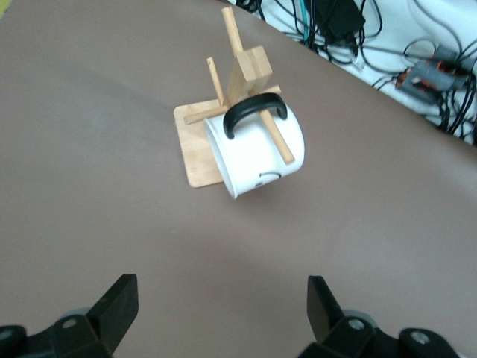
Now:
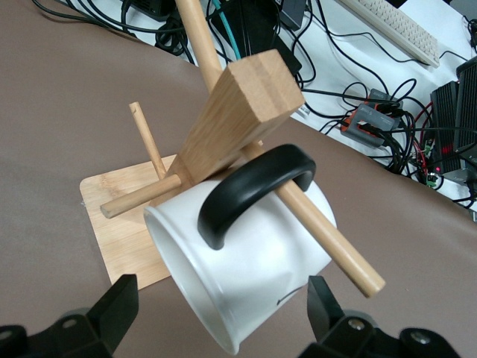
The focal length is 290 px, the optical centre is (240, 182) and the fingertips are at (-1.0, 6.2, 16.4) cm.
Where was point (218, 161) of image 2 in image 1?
[238, 98]
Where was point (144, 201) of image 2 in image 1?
[205, 117]
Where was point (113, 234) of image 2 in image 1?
[192, 146]
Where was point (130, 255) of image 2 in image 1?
[201, 162]
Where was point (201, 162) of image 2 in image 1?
[233, 98]
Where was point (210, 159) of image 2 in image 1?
[235, 96]
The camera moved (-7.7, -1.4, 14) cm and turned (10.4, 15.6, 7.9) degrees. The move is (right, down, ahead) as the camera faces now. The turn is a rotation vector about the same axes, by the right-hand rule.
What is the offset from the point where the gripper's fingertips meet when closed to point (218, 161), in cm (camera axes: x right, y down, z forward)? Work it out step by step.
Same point in image 1: (238, 98)
Lens distortion: small
Without the rotation = (238, 98) rotated by (-10.4, -15.6, -7.9) degrees = (150, 157)
Disparity in x = 150 - 218 = -68 px
Pixels from centre = 150 - 240 = -90 px
Depth = (focal length · move right - pixels from centre · move ahead) / disparity = (290 · (-7.7) - (-90) · 14) / (-68) = (-2233 - (-1260)) / (-68) = -973 / (-68) = 14.3 cm
Right of the camera = (x - centre x) · depth / focal length = (218 - 240) · 14.3 / 290 = -1.1 cm
Down from the camera = (y - centre y) · depth / focal length = (161 - 182) · 14.3 / 290 = -1.0 cm
Offset = (right, down, depth) - fingertips = (-1.1, -1.0, 14.3) - (-1.0, 6.2, 16.4) = (-0.1, -7.2, -2.1) cm
Would the fingertips close on that exact spot? no
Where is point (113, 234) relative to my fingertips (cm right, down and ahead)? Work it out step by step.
Same point in image 1: (192, 146)
Lens distortion: small
Without the rotation = (192, 146) rotated by (-10.4, -15.6, -7.9) degrees = (104, 212)
Disparity in y = 212 - 234 = -22 px
Pixels from centre = 212 - 182 = 30 px
Depth = (focal length · move down - pixels from centre · move ahead) / disparity = (290 · (-1.4) - 30 · 14) / (-22) = (-406 - 420) / (-22) = -826 / (-22) = 37.5 cm
Right of the camera ≈ -16.6 cm
Down from the camera ≈ 6.8 cm
Offset = (right, down, depth) - fingertips = (-16.6, 6.8, 37.5) - (-1.0, 6.2, 16.4) = (-15.6, 0.6, 21.1) cm
Would the fingertips close on that exact spot? no
